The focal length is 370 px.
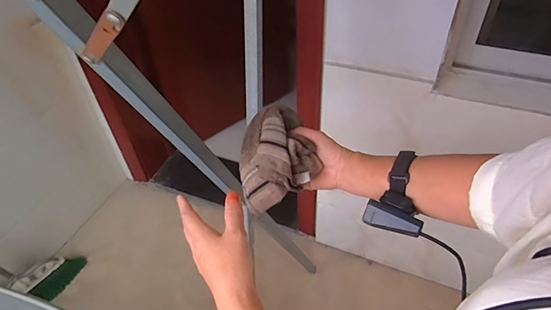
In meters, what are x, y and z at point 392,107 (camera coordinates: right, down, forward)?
(0.335, -0.137, 1.063)

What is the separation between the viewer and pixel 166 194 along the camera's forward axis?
1879mm

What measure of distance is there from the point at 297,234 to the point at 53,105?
1176 mm

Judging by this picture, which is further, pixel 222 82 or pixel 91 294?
pixel 222 82

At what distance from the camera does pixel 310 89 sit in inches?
45.16

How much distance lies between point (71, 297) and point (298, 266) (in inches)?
37.46

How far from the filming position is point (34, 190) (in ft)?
5.01

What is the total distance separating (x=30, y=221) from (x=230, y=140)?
39.75 inches

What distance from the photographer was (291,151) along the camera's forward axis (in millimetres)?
528

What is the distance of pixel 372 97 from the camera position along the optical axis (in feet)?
3.51

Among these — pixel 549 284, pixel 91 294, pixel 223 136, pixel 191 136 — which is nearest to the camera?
pixel 549 284

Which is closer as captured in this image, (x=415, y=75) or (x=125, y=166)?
(x=415, y=75)

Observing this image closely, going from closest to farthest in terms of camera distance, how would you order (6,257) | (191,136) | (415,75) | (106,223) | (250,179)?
1. (191,136)
2. (250,179)
3. (415,75)
4. (6,257)
5. (106,223)

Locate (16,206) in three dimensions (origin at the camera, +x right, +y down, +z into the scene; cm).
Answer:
(-101.2, 20.1, 145.5)

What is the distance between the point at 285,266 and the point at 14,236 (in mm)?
1058

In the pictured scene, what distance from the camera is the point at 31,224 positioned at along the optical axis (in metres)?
1.50

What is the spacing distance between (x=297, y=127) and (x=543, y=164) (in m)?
0.33

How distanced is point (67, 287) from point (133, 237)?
0.33 meters

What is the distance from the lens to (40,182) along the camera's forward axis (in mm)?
1550

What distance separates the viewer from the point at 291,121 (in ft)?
1.88

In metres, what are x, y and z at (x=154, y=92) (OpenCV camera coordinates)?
(-0.135, -0.070, 0.417)

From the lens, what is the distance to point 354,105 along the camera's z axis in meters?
1.11

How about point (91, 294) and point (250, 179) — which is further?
point (91, 294)
